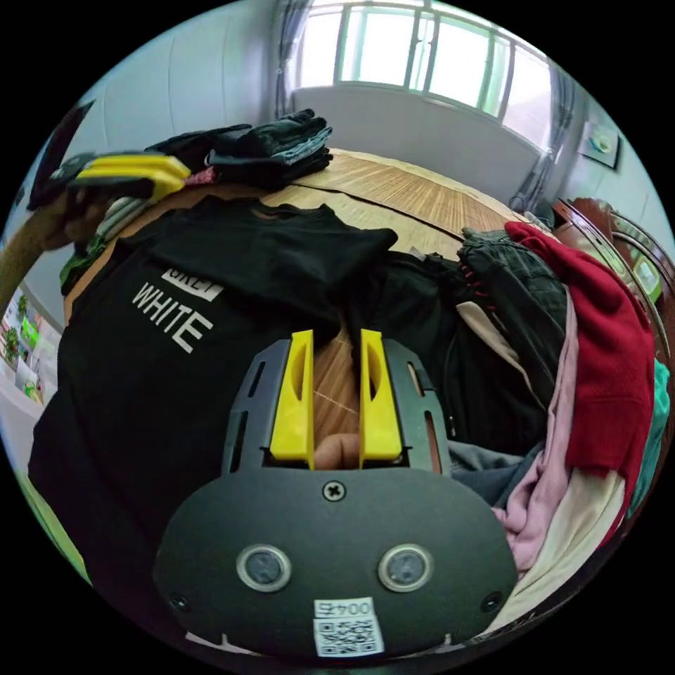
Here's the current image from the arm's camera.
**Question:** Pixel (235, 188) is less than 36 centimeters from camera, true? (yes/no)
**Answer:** No

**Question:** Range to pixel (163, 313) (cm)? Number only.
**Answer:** 26.5

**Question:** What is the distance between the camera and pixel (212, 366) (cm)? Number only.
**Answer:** 23.3

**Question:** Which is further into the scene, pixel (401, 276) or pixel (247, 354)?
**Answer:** pixel (401, 276)

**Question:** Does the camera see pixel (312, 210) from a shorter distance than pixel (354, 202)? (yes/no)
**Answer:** Yes

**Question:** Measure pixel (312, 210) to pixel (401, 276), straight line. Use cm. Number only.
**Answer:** 31.0

